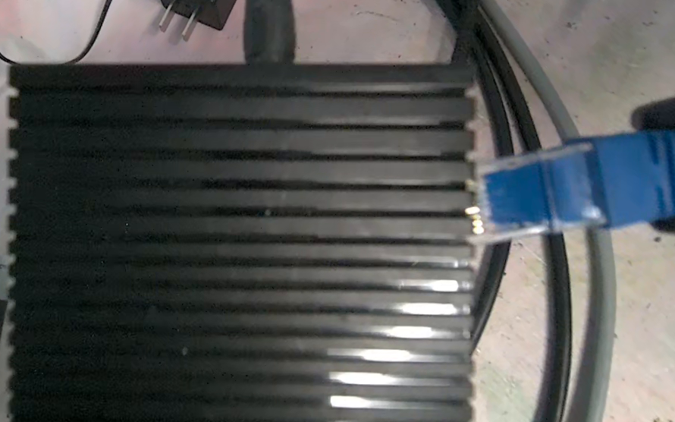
The camera's distance to the surface at (x=127, y=414) comes out to 69 mm.
The camera's distance to the surface at (x=639, y=17) comes out to 256 mm.
The camera's distance to the surface at (x=569, y=171) comes out to 85 mm.
The camera's distance to the surface at (x=384, y=45) comes out to 248 mm.
The camera's distance to the surface at (x=594, y=79) comes out to 249 mm.
The camera's distance to the surface at (x=320, y=288) comes out to 74 mm.
The image puts the surface at (x=375, y=317) at a depth of 75 mm.
